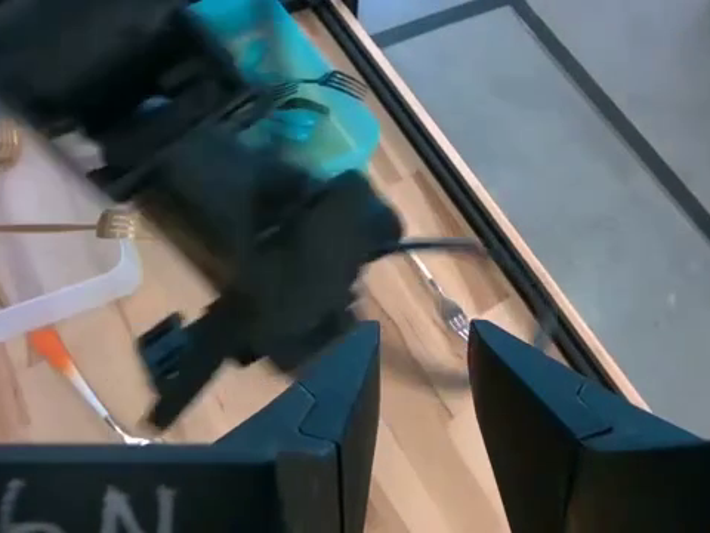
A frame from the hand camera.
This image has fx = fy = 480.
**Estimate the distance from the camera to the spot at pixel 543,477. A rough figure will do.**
~7 cm

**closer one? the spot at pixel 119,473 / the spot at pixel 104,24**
The spot at pixel 119,473

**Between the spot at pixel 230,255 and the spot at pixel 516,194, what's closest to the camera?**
The spot at pixel 230,255

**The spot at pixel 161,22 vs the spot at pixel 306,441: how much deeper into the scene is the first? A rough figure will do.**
~14 cm

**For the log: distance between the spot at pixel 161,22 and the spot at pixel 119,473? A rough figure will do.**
~20 cm

